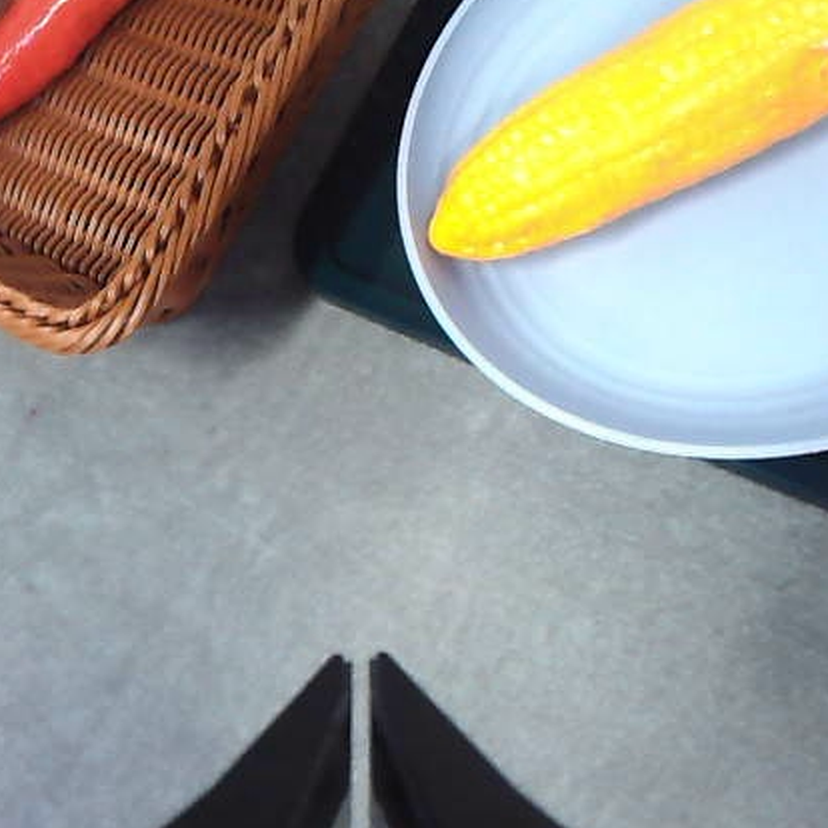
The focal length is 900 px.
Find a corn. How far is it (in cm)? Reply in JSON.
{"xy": [669, 113], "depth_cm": 24.2}
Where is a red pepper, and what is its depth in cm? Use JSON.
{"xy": [31, 53], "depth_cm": 34.8}
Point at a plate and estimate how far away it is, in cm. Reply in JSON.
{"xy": [701, 325], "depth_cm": 26.4}
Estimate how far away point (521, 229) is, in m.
0.26
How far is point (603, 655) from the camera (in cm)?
25.4
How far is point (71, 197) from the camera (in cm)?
34.9
